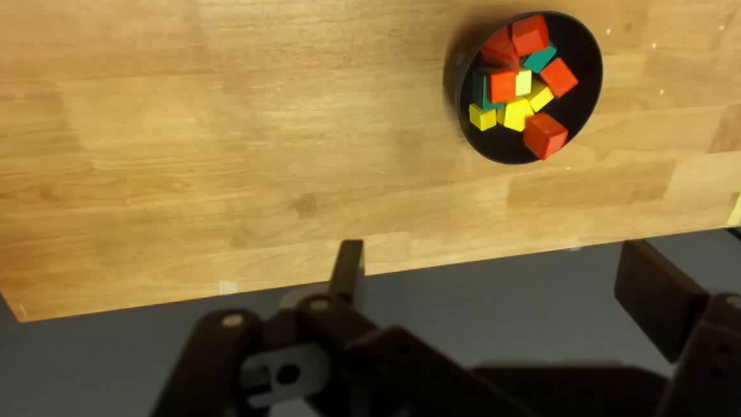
> What's the actual width across the red block near (545, 132)?
About 52 mm
> If you stretched a string from the red block near (545, 132) straight to the yellow cube near (482, 118), how long would it be?
About 75 mm
> camera to the red block near (545, 132) distance pls
About 548 mm
